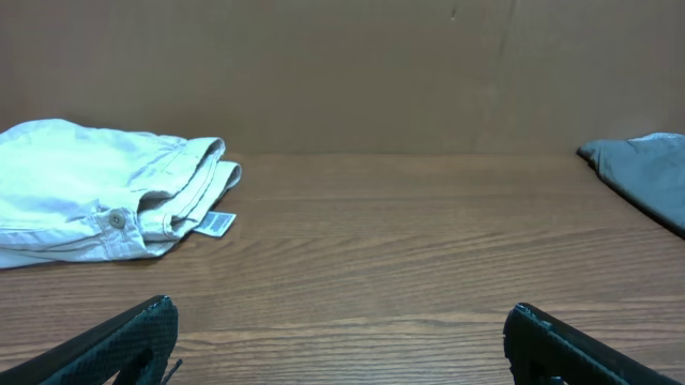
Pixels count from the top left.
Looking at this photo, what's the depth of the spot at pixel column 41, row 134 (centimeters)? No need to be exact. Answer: 45 cm
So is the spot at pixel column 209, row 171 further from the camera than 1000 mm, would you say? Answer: No
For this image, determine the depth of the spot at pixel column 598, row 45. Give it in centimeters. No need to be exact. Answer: 60 cm
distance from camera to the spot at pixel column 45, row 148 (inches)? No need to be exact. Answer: 17 in
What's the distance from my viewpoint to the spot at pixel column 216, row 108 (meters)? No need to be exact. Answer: 0.56 m
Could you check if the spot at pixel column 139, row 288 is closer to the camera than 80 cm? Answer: Yes
